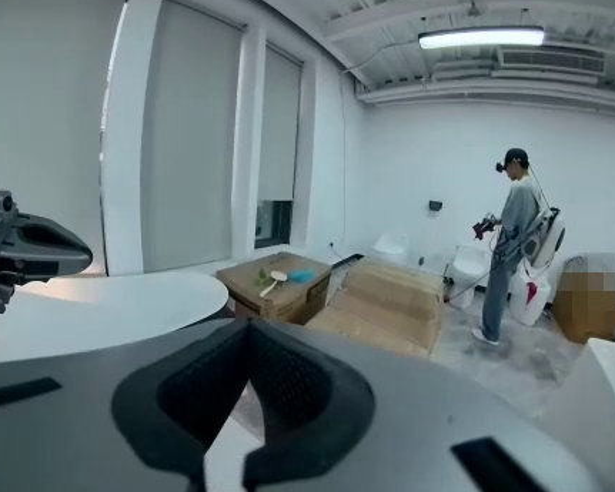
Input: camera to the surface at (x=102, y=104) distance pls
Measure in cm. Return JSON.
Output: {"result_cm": 69.4}
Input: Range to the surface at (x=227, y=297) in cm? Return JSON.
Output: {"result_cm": 106.8}
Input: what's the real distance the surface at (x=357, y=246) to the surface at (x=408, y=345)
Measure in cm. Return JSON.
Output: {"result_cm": 256.7}
